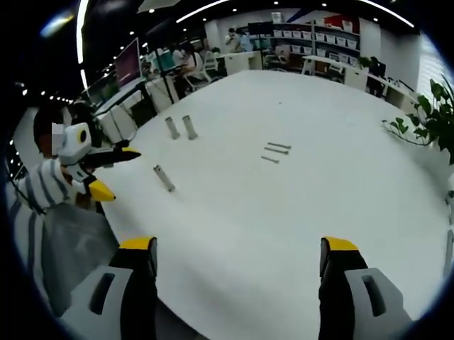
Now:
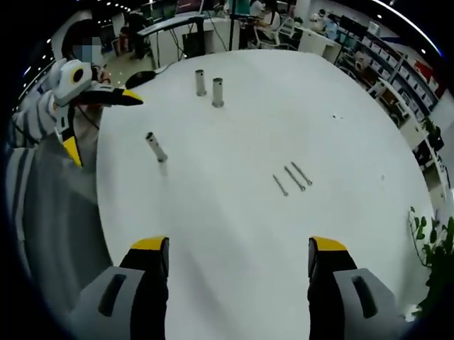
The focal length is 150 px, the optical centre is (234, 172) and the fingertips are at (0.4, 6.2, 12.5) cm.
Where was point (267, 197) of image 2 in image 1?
[264, 170]
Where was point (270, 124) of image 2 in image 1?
[238, 130]
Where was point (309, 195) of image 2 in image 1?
[294, 155]
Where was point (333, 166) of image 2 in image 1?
[299, 130]
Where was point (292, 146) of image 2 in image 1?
[262, 134]
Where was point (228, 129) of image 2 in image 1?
[210, 148]
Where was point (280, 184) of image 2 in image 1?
[269, 158]
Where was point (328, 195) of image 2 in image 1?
[307, 147]
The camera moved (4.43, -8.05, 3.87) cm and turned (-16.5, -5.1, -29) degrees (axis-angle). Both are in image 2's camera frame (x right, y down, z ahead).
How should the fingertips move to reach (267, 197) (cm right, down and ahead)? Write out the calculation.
Match in image 1: (264, 170)
Lens distortion: small
Corrected for the turn = (264, 170) rotated by (16.5, 5.1, 29) degrees = (287, 146)
Shift in y = 146 − 197 = -51 px
Pixels from centre = 146 − 172 = -26 px
Depth = (focal length × move down − pixels from centre × move ahead) / shift = (150 × (-8.05) − (-26) × 3.87) / (-51) = (-1207.5 − (-100.62)) / (-51) = -1106.88 / (-51) = 21.7 cm
Right of the camera = (x − centre x) × depth / focal length = (267 − 234) × 21.7 / 150 = 4.8 cm
Down from the camera = (y − centre y) × depth / focal length = (197 − 172) × 21.7 / 150 = 3.6 cm
Offset = (right, down, depth) − fingertips = (4.8, 3.6, 21.7) − (0.4, 6.2, 12.5) = (4.4, -2.6, 9.2) cm
Between the fingers? no
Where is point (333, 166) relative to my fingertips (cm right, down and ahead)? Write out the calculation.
Match in image 1: (299, 130)
Lens distortion: large, but it has little effect on this depth
Corrected for the turn = (299, 130) rotated by (16.5, 5.1, 29) degrees = (349, 125)
Shift in y = 125 − 166 = -41 px
Pixels from centre = 125 − 172 = -47 px
Depth = (focal length × move down − pixels from centre × move ahead) / shift = (150 × (-8.05) − (-47) × 3.87) / (-41) = (-1207.5 − (-181.89)) / (-41) = -1025.61 / (-41) = 25.0 cm
Right of the camera ≈ 19.5 cm
Down from the camera ≈ -1.3 cm
Offset = (right, down, depth) − fingertips = (19.5, -1.3, 25.0) − (0.4, 6.2, 12.5) = (19.1, -7.5, 12.5) cm
Between the fingers? no
